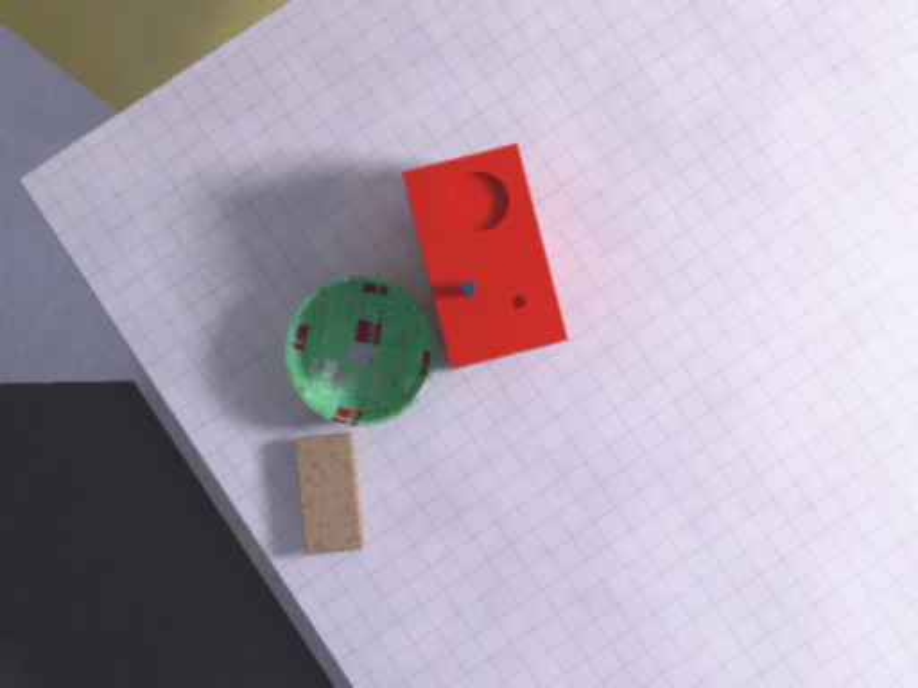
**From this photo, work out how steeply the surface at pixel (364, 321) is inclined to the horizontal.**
0 degrees.

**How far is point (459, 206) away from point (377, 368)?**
5.1 inches.

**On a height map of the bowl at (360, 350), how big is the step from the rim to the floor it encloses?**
1.1 inches.

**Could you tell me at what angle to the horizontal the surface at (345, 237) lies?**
0 degrees.

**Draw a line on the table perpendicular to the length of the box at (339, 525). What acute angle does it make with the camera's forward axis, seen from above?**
84 degrees.

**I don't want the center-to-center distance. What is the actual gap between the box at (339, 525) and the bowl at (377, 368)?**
0.4 inches.

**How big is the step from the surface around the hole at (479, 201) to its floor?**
0.2 inches.

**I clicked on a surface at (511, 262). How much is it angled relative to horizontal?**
0 degrees.

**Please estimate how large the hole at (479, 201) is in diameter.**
1.4 inches.

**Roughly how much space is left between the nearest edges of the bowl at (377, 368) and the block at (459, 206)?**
0.2 inches.

